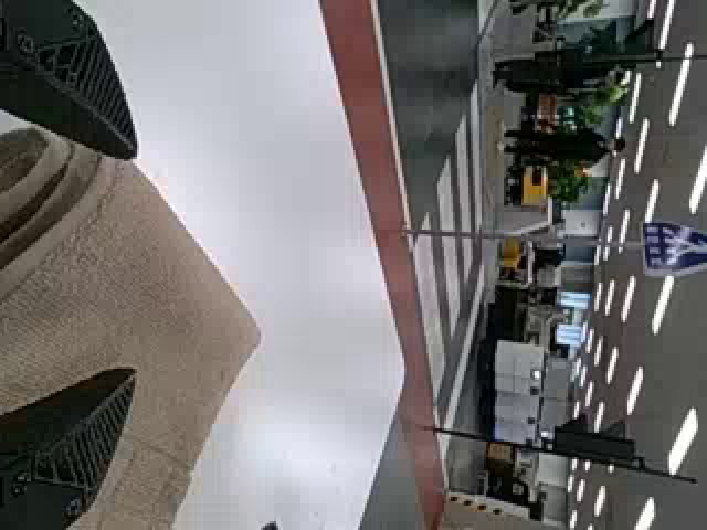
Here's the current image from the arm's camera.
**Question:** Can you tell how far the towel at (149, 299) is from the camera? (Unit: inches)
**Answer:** It's roughly 9.2 inches from the lens.

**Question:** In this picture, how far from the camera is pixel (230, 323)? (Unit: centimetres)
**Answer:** Estimated at 29.3 centimetres.

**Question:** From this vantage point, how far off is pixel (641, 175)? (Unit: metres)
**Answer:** Estimated at 7.310 metres.

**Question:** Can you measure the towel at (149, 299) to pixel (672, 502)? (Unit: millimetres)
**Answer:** Roughly 6617 millimetres in a straight line.

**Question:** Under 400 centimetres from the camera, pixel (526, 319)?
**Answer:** no

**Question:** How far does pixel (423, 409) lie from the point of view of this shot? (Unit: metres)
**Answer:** Around 4.705 metres.

